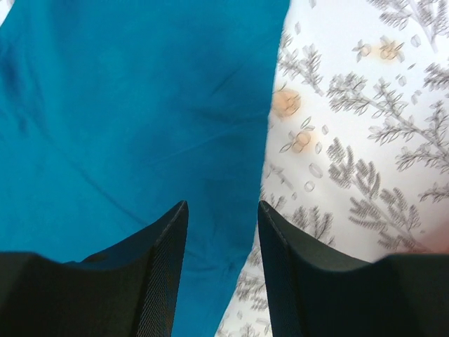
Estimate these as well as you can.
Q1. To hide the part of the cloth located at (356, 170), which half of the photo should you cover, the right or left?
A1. right

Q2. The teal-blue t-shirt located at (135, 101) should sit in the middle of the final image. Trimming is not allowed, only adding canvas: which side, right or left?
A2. left

